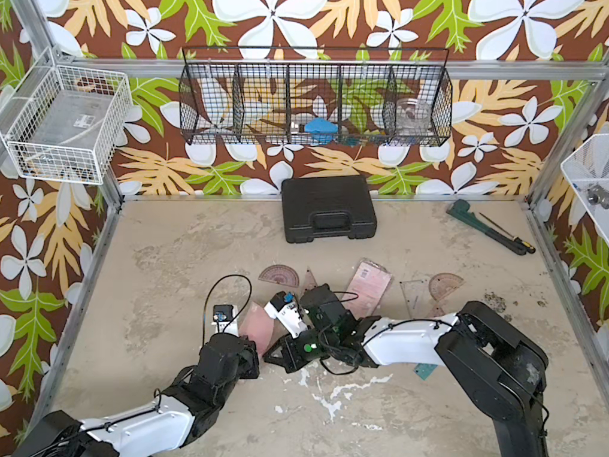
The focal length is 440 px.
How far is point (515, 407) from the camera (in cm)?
51.4
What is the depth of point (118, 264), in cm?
109.5
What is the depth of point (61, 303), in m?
1.022
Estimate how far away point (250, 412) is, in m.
0.869
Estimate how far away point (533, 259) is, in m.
1.109
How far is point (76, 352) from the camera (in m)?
0.960
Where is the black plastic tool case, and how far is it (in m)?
(312, 206), 1.171 m
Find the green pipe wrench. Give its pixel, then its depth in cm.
(459, 208), 119.5 cm
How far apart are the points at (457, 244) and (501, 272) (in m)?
0.125
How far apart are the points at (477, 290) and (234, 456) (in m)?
0.656
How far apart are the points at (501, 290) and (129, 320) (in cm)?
87.2
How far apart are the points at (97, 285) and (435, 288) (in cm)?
81.2
